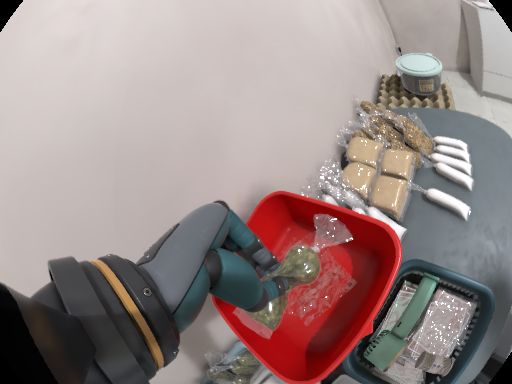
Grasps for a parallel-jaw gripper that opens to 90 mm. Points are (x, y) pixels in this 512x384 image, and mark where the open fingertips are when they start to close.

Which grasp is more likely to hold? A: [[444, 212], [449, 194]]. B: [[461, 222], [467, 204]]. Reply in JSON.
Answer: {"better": "A", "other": "off_balance"}

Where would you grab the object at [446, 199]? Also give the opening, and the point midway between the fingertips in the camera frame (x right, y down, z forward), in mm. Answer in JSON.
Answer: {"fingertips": [[439, 214], [453, 192]], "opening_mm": 70, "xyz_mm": [419, 25, 240]}

